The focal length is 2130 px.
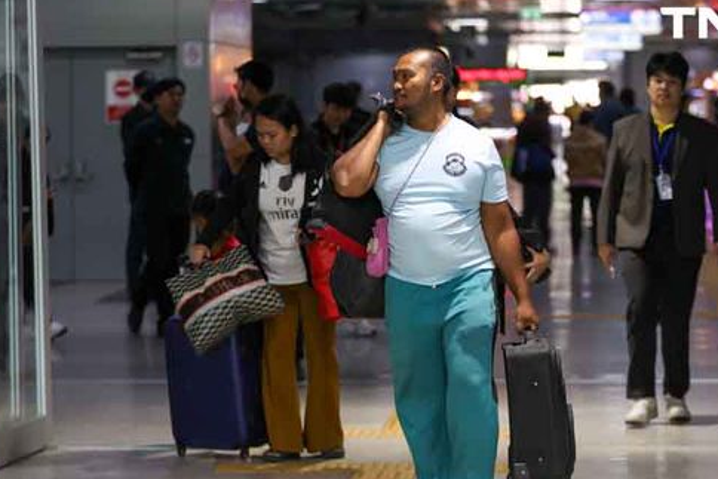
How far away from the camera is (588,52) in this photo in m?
20.9

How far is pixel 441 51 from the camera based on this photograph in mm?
7722

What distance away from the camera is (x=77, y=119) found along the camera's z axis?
65.3ft

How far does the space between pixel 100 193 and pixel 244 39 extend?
2243 mm

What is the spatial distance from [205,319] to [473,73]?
121 ft

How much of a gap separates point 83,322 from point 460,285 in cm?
913

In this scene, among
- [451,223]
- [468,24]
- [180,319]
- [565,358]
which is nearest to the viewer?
[451,223]

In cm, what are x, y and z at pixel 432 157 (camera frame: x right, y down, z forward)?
(26, -29, 747)

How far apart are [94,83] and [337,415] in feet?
35.9

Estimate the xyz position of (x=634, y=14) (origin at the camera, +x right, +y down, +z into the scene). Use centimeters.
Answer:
(315, -258, 2437)

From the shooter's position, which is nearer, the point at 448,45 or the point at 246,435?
the point at 246,435

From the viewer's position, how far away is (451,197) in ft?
24.4

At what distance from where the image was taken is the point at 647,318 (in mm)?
10290

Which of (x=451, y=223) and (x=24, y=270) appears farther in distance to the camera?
(x=24, y=270)

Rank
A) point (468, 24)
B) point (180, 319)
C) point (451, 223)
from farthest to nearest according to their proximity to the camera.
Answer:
point (468, 24) → point (180, 319) → point (451, 223)

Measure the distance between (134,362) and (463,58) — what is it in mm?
28960

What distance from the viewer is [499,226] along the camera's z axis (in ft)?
24.7

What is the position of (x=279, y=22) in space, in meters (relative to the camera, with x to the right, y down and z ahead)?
(-1.23, -3.34, 32.88)

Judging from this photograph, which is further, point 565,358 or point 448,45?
point 448,45

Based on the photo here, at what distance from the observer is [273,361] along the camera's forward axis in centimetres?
917

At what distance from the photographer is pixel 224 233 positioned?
9.38 m

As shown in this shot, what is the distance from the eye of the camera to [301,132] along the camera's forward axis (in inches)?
362

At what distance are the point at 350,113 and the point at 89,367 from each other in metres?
2.34
